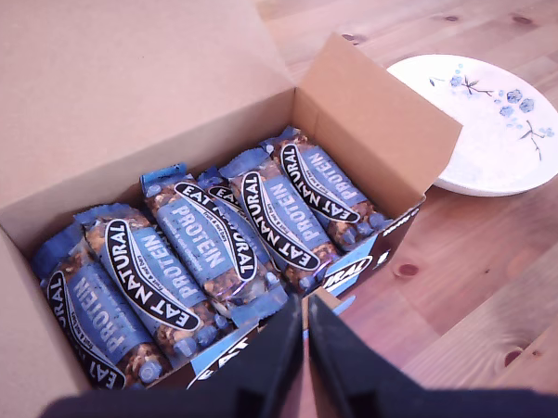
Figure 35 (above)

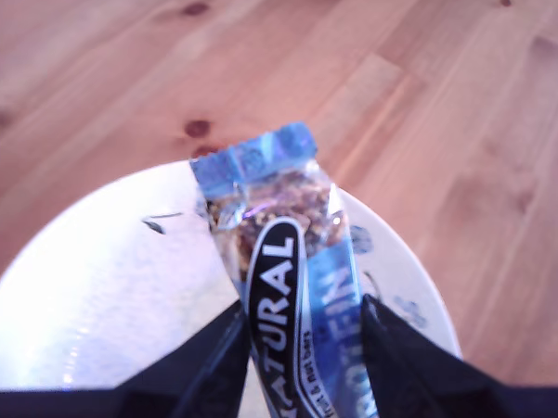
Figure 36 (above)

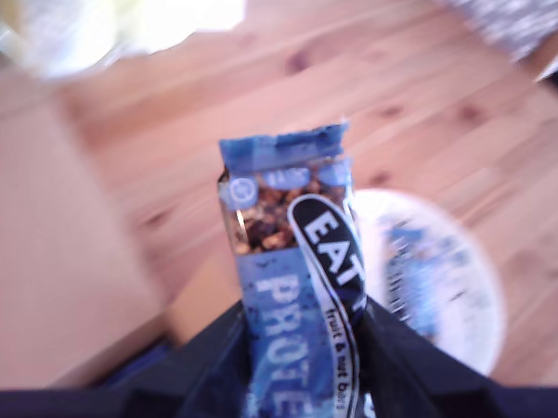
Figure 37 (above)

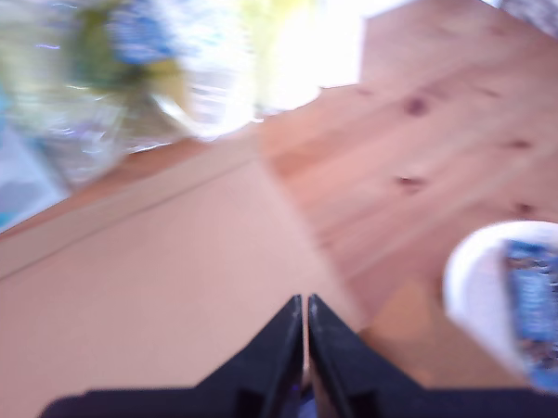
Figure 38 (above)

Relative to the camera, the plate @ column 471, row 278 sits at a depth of 15.2 in.
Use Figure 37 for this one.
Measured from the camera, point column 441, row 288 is 15.3 in away.
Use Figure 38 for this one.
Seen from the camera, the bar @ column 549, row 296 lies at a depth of 14.2 in.
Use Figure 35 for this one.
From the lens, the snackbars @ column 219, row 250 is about 11.2 in away.
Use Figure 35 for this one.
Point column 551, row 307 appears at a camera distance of 13.3 in.
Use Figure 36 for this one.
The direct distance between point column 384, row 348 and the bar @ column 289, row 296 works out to 1.1 in.
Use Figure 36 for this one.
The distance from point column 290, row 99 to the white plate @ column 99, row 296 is 6.6 in.
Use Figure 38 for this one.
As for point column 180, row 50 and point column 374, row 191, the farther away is point column 374, row 191.
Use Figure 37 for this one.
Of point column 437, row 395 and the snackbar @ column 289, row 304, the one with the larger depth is the snackbar @ column 289, row 304.
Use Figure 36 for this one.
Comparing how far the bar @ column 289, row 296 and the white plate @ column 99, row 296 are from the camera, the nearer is the bar.
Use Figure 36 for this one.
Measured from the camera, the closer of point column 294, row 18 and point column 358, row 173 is point column 358, row 173.
